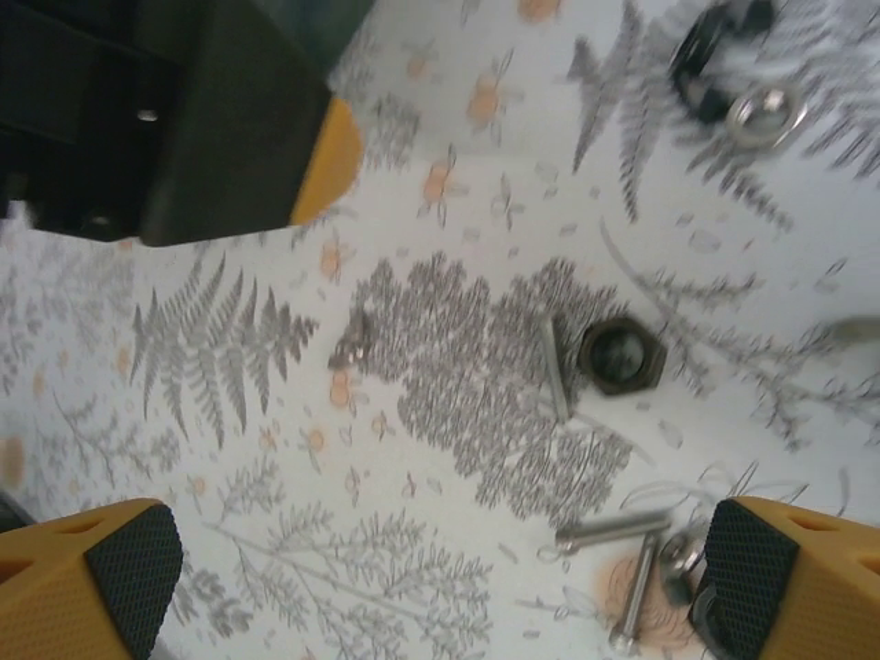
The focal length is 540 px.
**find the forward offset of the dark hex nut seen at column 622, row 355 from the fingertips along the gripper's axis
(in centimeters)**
about 8.3 centimeters

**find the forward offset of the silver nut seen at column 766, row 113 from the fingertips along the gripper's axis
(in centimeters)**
about 9.5 centimeters

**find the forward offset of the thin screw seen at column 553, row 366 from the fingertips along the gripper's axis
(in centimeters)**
about 8.8 centimeters

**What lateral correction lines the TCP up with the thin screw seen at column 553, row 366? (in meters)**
0.037 meters to the right

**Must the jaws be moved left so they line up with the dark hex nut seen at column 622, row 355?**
no

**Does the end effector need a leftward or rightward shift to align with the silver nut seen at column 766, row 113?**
right

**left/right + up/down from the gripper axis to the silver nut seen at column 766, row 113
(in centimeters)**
9.2 centimeters to the right, then 6.0 centimeters up

